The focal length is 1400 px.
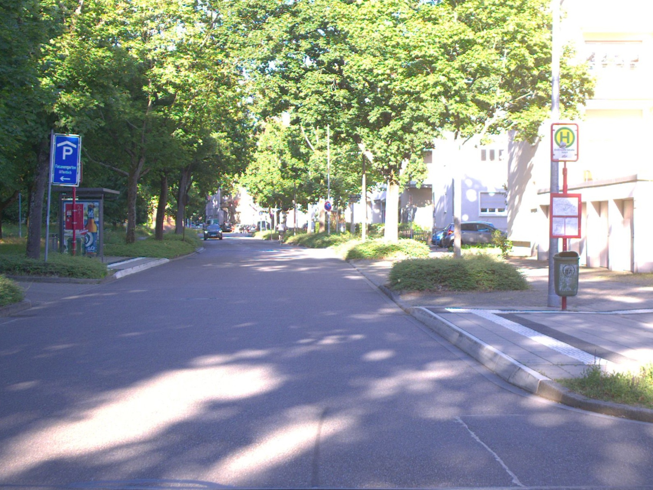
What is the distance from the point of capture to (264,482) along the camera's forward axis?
8.21 meters

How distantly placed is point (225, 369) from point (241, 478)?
5.82 metres

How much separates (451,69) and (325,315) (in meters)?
9.15

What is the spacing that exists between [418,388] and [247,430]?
9.73 feet

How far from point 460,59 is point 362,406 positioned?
60.7ft

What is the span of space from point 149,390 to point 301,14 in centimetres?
3856

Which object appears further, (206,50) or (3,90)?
(206,50)

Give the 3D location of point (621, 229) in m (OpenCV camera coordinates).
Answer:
(7.96, -0.41, 37.76)

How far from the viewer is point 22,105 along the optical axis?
25.2 metres

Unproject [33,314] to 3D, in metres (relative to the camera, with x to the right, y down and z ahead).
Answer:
(-4.82, 1.14, 22.98)

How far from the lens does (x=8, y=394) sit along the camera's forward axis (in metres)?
12.3

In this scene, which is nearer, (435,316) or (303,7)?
(435,316)

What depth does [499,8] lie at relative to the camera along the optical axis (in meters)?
29.8

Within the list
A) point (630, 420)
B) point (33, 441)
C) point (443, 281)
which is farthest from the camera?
point (443, 281)

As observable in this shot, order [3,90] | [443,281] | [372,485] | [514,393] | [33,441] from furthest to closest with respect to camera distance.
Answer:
1. [443,281]
2. [3,90]
3. [514,393]
4. [33,441]
5. [372,485]

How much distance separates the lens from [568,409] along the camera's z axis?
11.4 metres

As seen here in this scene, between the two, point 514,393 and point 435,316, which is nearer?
point 514,393

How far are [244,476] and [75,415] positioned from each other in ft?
9.23

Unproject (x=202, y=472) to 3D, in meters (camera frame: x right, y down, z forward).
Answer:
(-0.76, 1.38, 8.53)

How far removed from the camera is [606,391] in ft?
38.6

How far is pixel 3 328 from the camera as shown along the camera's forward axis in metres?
19.9

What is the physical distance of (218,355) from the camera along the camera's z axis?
15.5 metres

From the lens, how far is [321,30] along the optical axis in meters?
51.6
